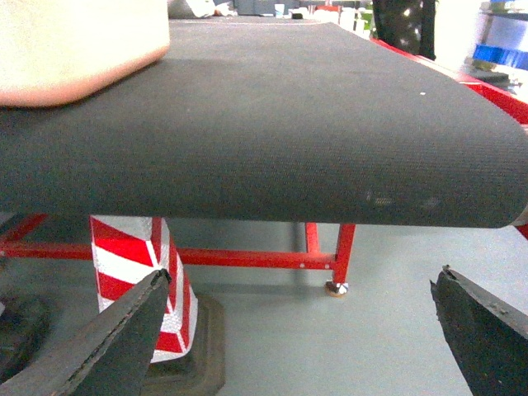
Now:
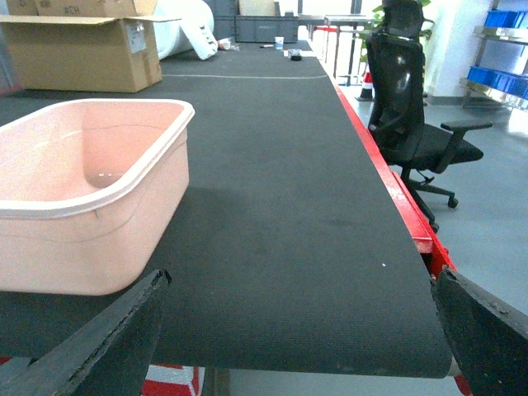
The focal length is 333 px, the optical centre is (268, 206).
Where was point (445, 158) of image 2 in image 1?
hidden
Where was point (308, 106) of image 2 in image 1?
[312, 31]
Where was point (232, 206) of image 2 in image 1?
[222, 67]
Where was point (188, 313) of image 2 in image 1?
[152, 125]
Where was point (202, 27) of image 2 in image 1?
out of view
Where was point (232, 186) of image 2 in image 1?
[223, 59]
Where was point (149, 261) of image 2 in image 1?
[107, 90]
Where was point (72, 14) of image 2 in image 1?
out of view
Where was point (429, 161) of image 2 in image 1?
hidden
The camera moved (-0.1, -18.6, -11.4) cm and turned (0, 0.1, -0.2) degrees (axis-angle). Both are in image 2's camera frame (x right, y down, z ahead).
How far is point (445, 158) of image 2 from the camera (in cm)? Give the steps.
In image 1: hidden, so can't triangulate
Estimated depth ≈ 165.1 cm
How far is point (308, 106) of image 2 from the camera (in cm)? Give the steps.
In image 1: (312, 31)
Lens distortion: small
With the camera's turn undone = (312, 31) rotated by (0, -0.1, 0.2) degrees = (312, 31)
Parallax in y = 31 − 106 = -75 px
Pixels from centre = 31 − 206 = -175 px
Depth = (focal length × move down − pixels from centre × move ahead) / parallax = (333 × (-18.6) − (-175) × (-11.4)) / (-75) = (-6193.8 − 1995) / (-75) = -8188.8 / (-75) = 109.2 cm
